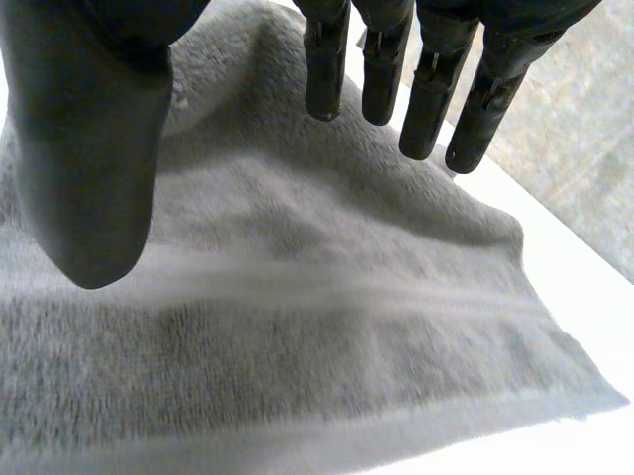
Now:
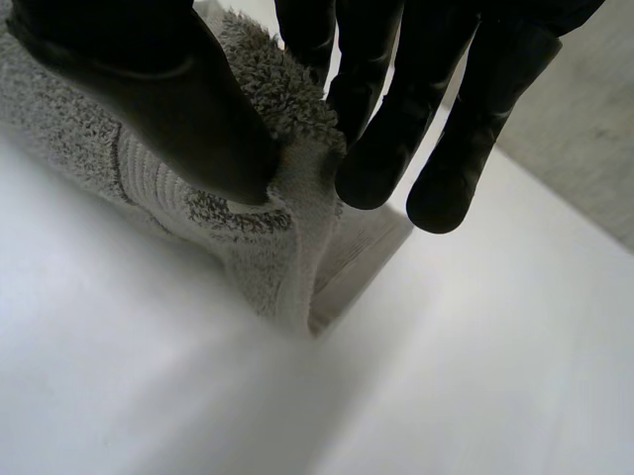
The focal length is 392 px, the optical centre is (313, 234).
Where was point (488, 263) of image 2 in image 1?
out of view
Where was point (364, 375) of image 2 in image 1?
out of view
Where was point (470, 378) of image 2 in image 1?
out of view
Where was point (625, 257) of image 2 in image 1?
out of view
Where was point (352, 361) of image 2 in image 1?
out of view
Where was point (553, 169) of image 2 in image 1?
out of view
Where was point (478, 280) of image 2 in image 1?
out of view
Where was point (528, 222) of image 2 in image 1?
out of view
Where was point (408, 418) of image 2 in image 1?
out of view
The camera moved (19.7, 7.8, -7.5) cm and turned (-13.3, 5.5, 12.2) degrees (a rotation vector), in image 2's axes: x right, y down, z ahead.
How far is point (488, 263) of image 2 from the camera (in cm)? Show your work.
Match in image 1: out of view, so can't triangulate
Estimated depth ~ 40.0 cm
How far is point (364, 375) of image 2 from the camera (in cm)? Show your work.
Match in image 1: out of view, so can't triangulate
Estimated depth ~ 26.3 cm
